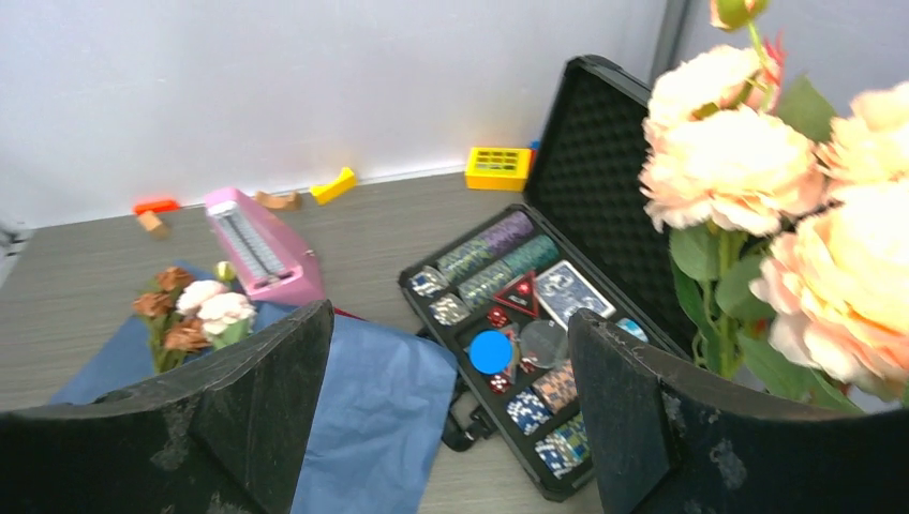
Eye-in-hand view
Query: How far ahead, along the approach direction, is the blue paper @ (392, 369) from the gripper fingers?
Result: 16.5 centimetres
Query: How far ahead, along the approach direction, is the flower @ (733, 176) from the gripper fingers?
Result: 8.1 centimetres
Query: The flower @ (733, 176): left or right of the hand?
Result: Right
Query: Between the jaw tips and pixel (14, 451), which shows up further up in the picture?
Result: The jaw tips
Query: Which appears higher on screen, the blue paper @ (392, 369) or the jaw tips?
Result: The jaw tips
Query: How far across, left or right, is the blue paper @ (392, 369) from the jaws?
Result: 7.4 centimetres left
